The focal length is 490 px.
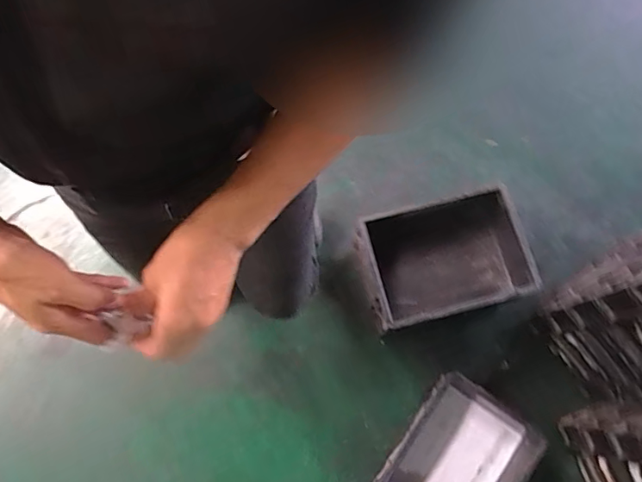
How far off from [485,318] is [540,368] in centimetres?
17.9

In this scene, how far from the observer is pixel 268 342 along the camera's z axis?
48.00 inches

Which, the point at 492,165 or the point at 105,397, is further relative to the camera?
the point at 492,165

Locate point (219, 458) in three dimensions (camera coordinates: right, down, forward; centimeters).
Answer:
(-24.0, 51.6, 115.4)

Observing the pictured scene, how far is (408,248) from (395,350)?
257mm

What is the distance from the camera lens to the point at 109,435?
1.178 meters

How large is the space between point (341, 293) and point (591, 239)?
0.674m

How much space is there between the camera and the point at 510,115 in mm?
1446

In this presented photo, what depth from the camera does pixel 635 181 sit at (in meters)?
1.335

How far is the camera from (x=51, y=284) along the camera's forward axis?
33.9 centimetres

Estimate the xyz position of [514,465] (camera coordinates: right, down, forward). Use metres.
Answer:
(0.459, 0.533, 1.140)

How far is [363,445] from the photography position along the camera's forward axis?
1.149 metres

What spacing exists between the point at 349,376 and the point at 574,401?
55.8 cm

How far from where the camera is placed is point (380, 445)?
1143mm

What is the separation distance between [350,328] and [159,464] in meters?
0.549

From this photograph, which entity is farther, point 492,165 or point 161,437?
point 492,165

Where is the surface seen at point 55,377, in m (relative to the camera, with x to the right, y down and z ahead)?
(-0.652, 0.337, 1.215)

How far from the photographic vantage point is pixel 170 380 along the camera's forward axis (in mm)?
1191

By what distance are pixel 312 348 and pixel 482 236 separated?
1.623ft

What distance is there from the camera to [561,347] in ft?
3.704
